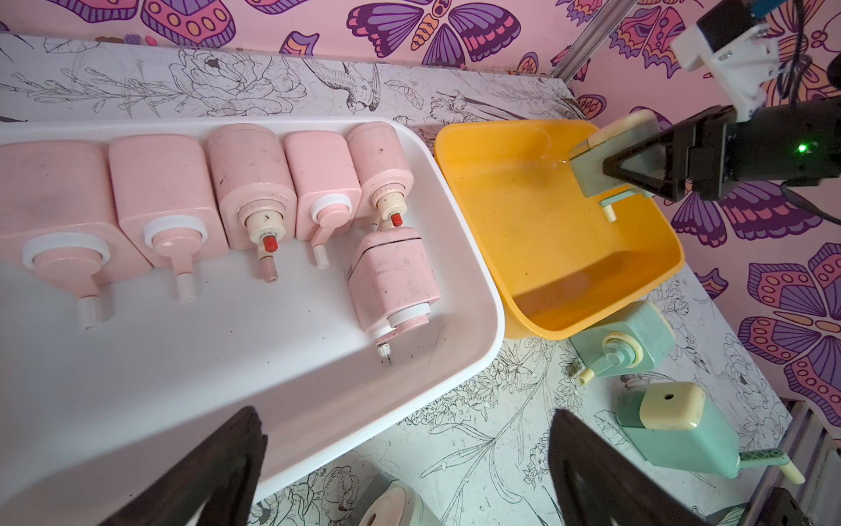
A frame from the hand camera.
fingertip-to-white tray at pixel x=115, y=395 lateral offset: Left 199 mm.
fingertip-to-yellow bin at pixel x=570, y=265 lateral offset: Right 233 mm.
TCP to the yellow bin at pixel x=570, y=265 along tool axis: 304 mm.
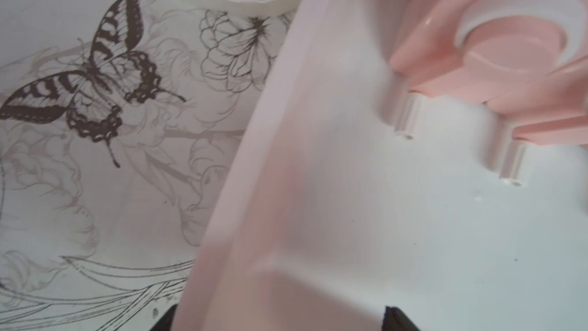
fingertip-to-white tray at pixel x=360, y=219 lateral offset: Right 35 mm.
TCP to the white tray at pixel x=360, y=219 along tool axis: 49 mm.
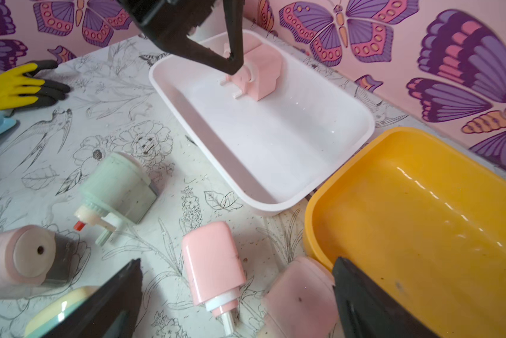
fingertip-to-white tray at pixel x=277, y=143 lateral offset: Right 70 mm.
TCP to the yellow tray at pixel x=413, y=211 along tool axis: 171 mm.
